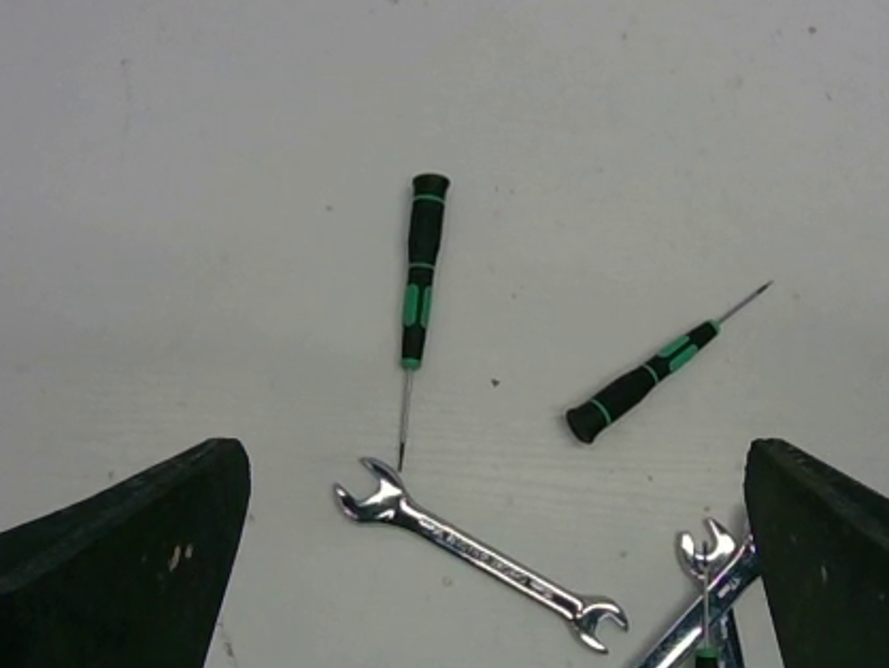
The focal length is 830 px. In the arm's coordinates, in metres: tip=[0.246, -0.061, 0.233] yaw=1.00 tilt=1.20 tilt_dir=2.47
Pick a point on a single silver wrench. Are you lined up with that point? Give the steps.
Single silver wrench: at (481, 558)
Spot straight below the gripper: (388, 558)
Error right in the image: about 0.043 m
Error up in the image: about 0.000 m
Image right, in the arm's axes = (cos(yaw), sin(yaw)) = (cos(1.00), sin(1.00)) = (0.540, 0.841)
Image up, in the arm's axes = (-sin(yaw), cos(yaw)) = (-0.841, 0.540)
Move = error right * image right + error up * image up = 0.043 * (0.540, 0.841) + 0.000 * (-0.841, 0.540) = (0.023, 0.036) m
Target = tip + move = (0.246, -0.061) + (0.023, 0.036) = (0.269, -0.025) m
Length of the move = sqrt(0.023^2 + 0.036^2) = 0.043 m
Lined up (within 0.02 m)? 0.043 >= 0.02, so no
